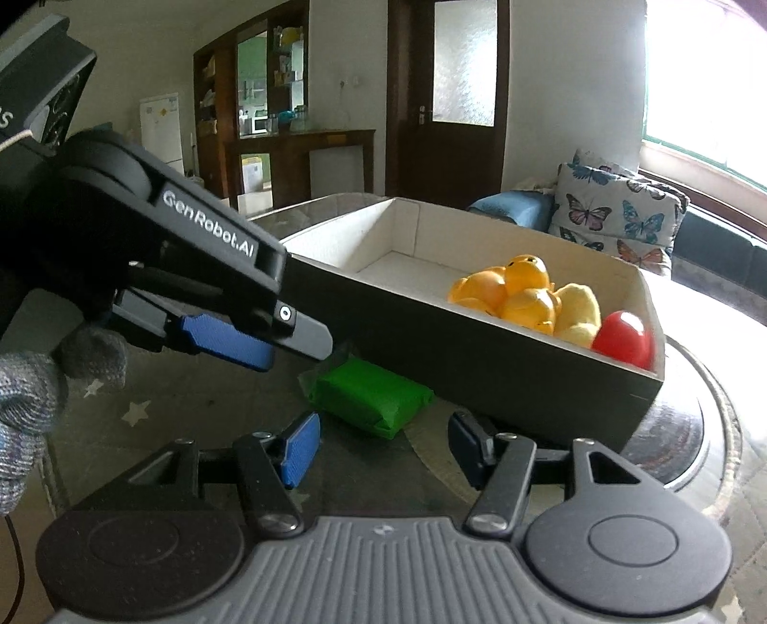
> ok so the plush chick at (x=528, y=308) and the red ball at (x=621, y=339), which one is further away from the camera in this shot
The plush chick
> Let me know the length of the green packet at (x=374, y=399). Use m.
0.058 meters
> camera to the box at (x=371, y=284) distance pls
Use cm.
21.7 centimeters
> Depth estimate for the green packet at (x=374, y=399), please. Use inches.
7.7 inches
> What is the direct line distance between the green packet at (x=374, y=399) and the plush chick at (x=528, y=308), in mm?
114 millimeters
